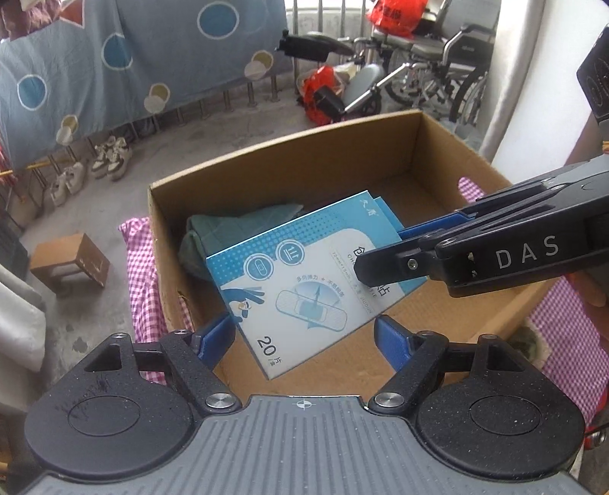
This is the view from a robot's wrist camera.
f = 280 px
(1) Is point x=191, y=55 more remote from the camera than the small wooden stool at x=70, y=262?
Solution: Yep.
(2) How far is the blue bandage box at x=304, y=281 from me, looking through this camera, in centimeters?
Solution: Approx. 13.9cm.
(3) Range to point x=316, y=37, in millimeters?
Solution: Approx. 894mm.
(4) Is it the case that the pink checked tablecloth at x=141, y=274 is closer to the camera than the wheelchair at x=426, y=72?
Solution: Yep.
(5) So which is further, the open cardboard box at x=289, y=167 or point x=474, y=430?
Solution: The open cardboard box at x=289, y=167.
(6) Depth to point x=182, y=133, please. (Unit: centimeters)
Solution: Approx. 138.8cm.
